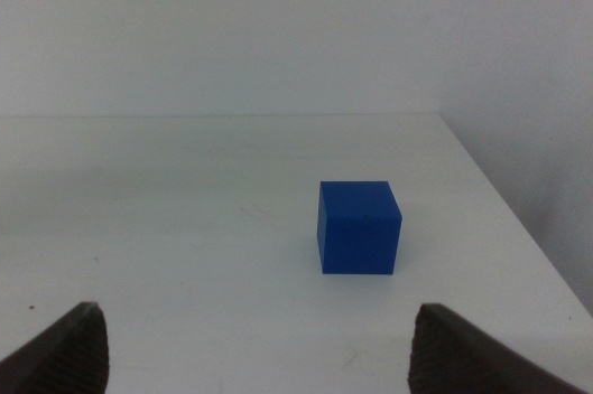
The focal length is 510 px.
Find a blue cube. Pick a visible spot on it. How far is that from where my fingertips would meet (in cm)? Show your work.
Where the fingertips would meet: pixel (262, 335), depth ≈ 11.9 cm
Blue cube: pixel (360, 226), depth ≈ 35.1 cm
Ahead = object depth - fingertip depth = 35.1 - 11.9 = 23.2 cm
Right of the fingertips ≈ 8.0 cm
Down from the fingertips ≈ -1.3 cm
Straight-line distance = √(ahead² + right² + down²) = √(23.2² + 8.0² + (-1.3)²) = 24.6 cm
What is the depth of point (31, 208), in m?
0.462
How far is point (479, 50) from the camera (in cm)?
58.2
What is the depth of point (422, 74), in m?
0.599
